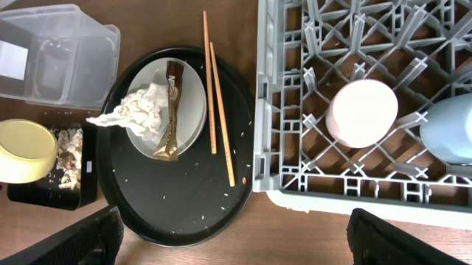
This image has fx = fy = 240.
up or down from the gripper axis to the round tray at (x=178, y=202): Down.
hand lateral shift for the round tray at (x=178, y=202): Left by 10.3 cm.
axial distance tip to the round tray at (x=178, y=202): 26.9 cm.
